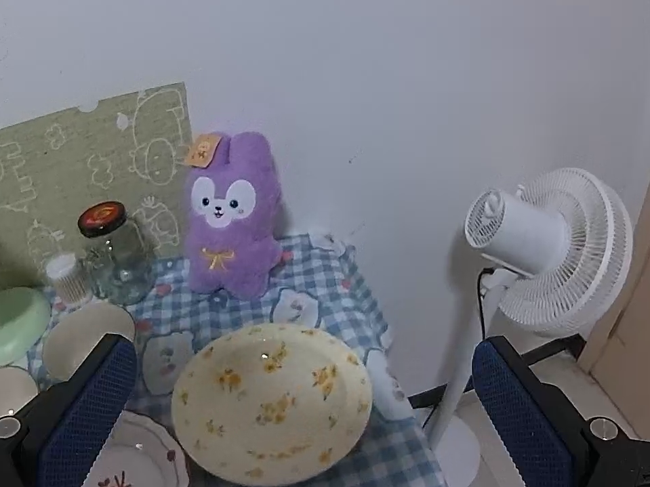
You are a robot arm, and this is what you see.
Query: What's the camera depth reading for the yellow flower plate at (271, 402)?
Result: 420 mm
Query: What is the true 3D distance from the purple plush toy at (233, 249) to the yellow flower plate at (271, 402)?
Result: 203 mm
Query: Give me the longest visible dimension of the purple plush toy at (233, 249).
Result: 215 mm
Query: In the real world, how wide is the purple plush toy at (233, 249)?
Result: 113 mm
